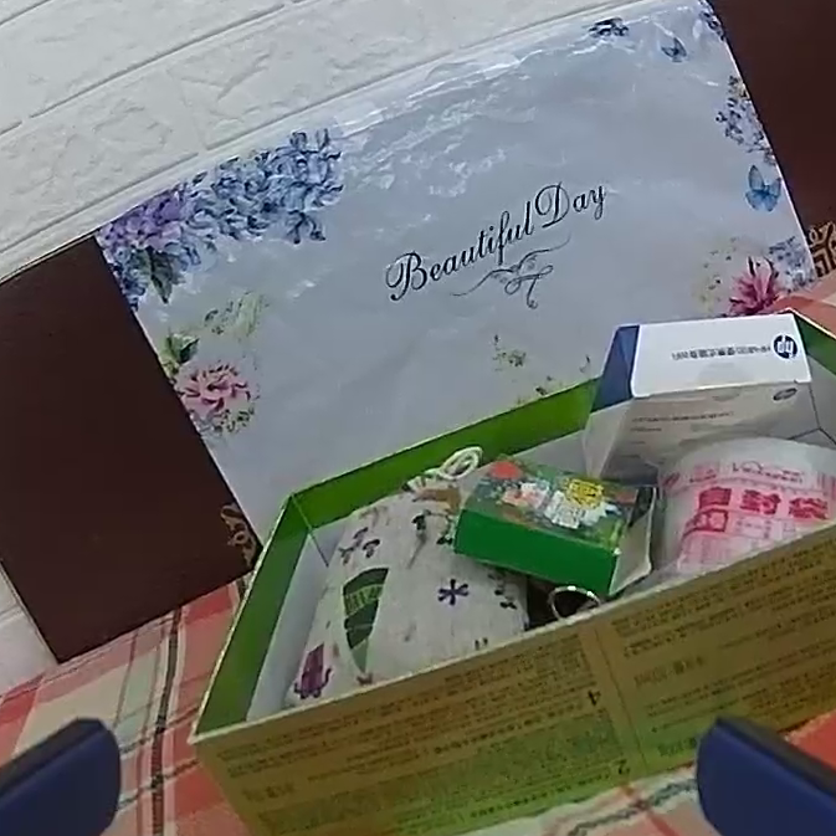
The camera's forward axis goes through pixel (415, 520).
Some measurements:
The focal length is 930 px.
### Find the printed cloth pouch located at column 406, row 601 in the camera frame (x forward, y left, z up) and report its coordinates in mm.
(344, 5, -31)

